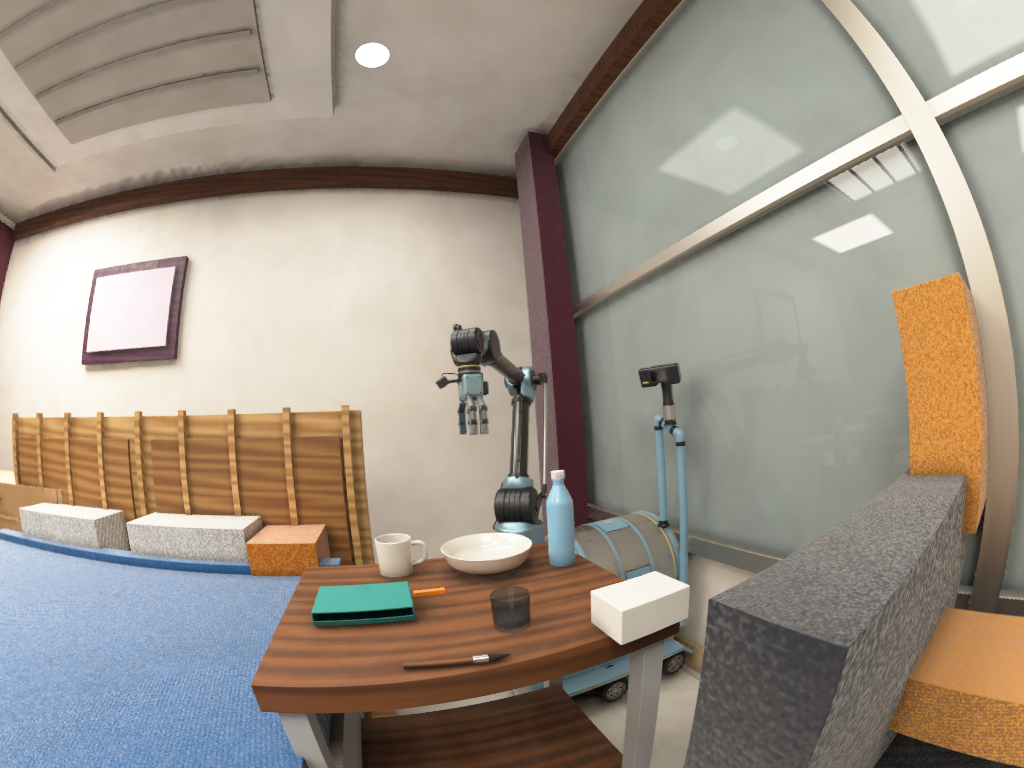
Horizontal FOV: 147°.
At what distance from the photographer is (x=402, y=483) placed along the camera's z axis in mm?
2334

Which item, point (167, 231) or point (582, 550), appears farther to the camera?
point (167, 231)

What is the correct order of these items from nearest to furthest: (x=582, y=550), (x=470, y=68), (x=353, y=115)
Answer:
(x=582, y=550) < (x=470, y=68) < (x=353, y=115)

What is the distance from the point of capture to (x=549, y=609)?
61.8 centimetres

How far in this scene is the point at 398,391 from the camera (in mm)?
2392

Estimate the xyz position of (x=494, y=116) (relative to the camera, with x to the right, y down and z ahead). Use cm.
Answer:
(-11.0, -167.6, 211.2)

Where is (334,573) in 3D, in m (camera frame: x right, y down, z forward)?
(-0.415, 0.443, 0.797)

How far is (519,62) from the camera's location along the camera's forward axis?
166.0 cm

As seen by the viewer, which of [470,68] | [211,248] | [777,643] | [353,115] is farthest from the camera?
[211,248]

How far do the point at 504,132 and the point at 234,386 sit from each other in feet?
7.790

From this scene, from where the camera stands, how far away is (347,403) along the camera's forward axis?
2.282m

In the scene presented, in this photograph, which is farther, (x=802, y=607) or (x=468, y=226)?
(x=468, y=226)

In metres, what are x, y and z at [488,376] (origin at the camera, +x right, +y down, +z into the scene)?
(-0.153, -0.049, 2.588)

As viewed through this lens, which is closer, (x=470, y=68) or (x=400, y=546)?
(x=400, y=546)

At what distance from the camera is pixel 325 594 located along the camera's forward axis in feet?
1.997

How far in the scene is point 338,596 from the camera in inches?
23.86

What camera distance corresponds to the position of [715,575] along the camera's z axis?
4.082ft

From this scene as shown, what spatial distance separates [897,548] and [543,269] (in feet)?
6.762

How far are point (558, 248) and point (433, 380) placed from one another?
3.629ft

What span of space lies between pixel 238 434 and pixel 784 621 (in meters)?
1.751

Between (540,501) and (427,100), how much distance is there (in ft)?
7.335

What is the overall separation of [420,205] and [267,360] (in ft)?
4.822

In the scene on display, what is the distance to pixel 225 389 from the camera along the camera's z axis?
203.0 cm
